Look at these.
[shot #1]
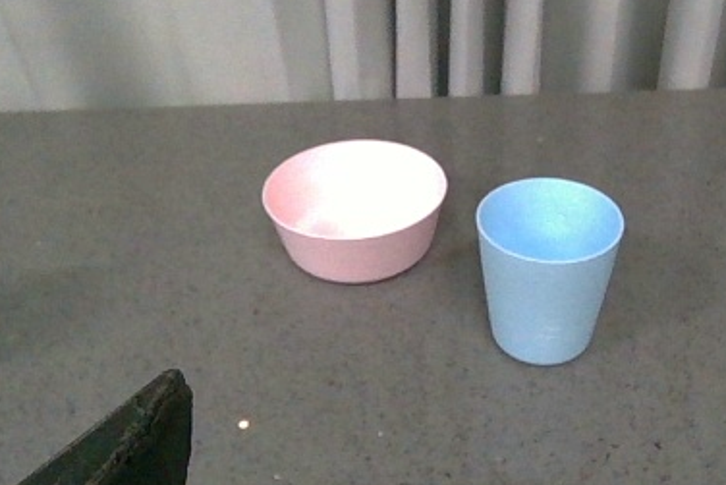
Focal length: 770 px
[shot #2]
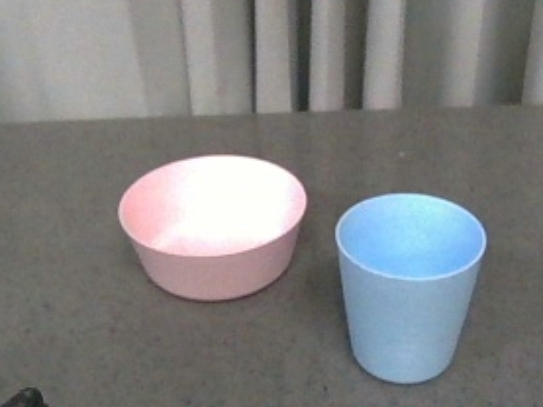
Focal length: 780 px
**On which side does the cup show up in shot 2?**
right

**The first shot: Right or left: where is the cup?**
right

